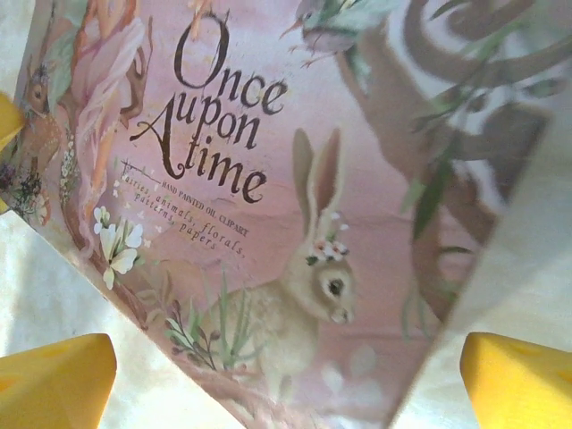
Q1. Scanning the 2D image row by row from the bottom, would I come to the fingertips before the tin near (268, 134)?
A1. Yes

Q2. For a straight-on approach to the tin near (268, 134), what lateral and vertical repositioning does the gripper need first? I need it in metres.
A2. Left: 0.006 m and up: 0.048 m

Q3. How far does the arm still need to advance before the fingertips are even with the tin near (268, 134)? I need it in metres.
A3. About 0.042 m

